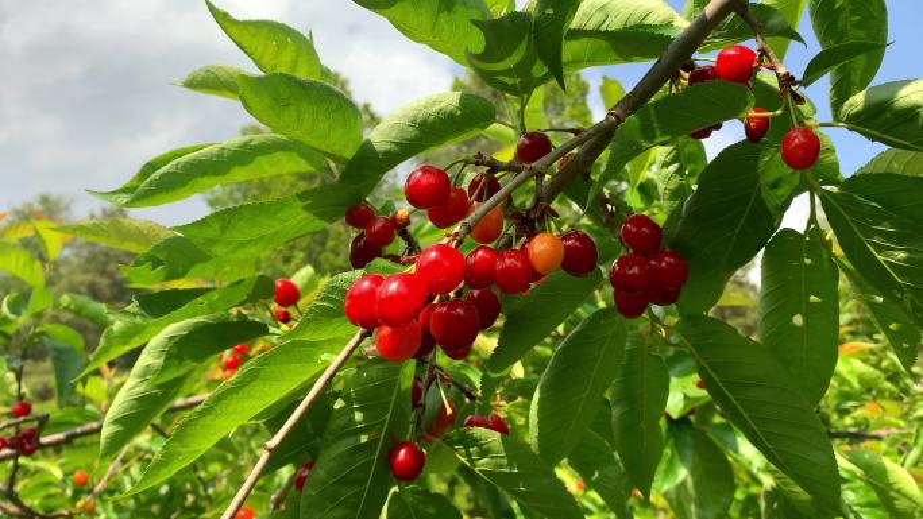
The span of the serrated leaf near column 764, row 405 along its longest direction is 0.101 metres.
The length of the red cherry near column 363, row 301 is about 0.021 metres.
